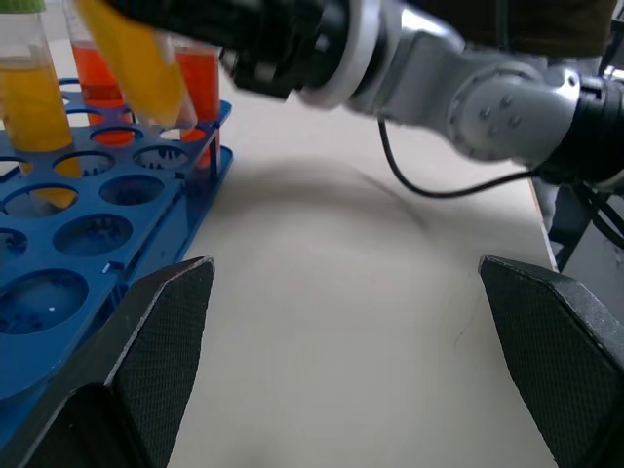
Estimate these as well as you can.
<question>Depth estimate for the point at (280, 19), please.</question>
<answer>16 centimeters.</answer>
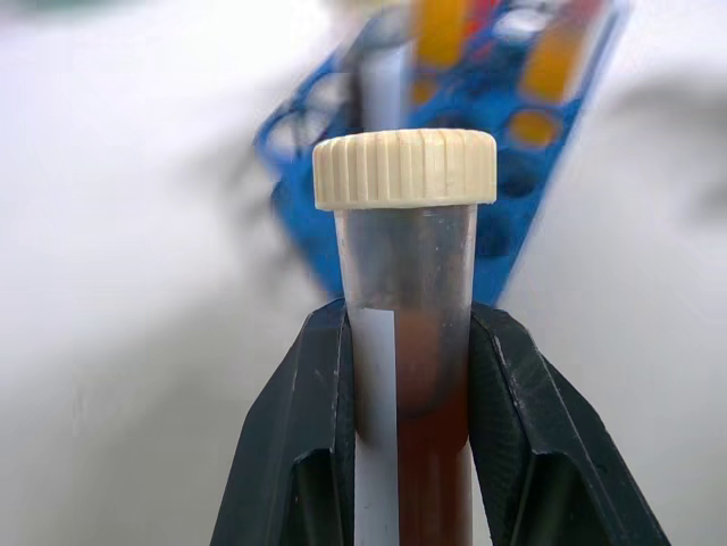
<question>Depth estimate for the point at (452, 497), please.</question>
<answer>8 centimeters.</answer>
